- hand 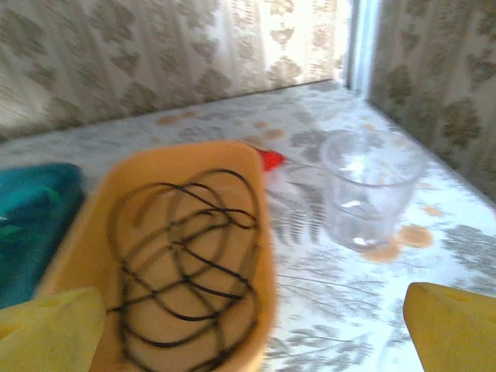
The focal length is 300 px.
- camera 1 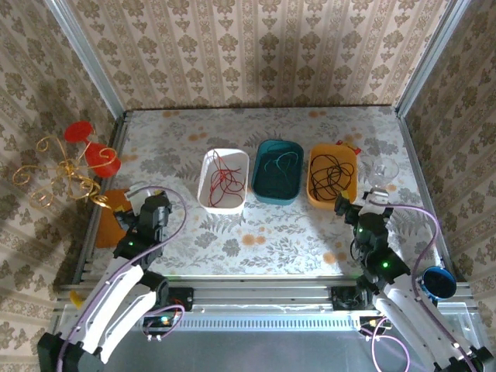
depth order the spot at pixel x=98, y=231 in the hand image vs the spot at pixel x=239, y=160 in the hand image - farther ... The spot at pixel x=239, y=160 in the hand image
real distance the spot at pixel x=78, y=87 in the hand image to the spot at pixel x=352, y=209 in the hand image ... 51.9 centimeters
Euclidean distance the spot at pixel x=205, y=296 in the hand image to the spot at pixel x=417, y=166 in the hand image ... 20.7 centimeters
